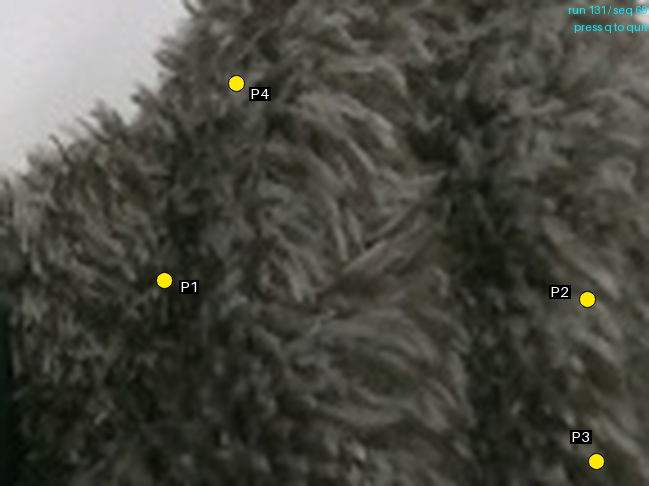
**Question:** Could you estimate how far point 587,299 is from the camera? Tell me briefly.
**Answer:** 3.3 inches or so.

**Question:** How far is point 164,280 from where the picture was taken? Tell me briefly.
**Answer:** I'd estimate 3.7 inches.

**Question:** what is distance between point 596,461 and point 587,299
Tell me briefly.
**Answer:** About 0.5 inches, straight-line.

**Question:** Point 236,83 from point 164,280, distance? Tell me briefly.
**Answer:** Roughly 0.8 inches.

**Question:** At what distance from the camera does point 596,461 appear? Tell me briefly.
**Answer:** 3.1 inches.

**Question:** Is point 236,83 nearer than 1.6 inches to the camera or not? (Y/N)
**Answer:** N

